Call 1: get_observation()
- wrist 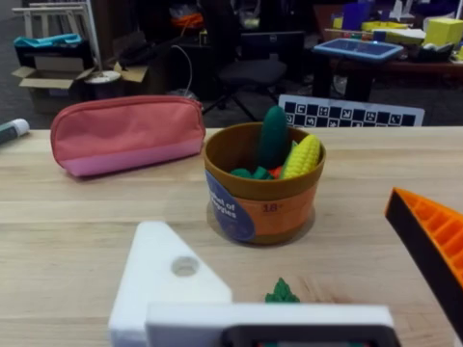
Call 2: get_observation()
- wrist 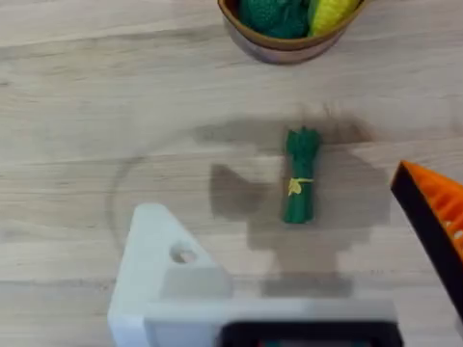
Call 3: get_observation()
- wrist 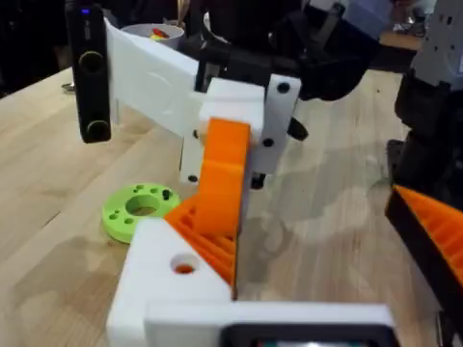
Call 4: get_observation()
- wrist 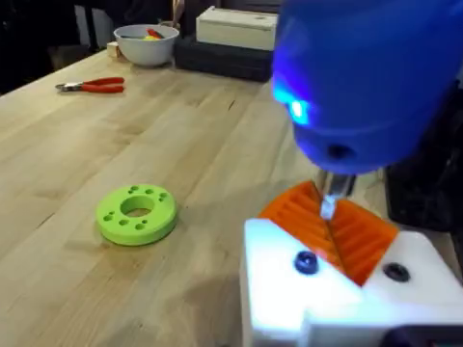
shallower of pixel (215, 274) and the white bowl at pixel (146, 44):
pixel (215, 274)
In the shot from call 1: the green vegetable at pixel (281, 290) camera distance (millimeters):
336
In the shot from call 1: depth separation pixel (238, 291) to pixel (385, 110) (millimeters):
1224
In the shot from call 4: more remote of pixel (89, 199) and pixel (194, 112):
pixel (194, 112)
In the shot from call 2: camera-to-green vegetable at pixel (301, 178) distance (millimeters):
364
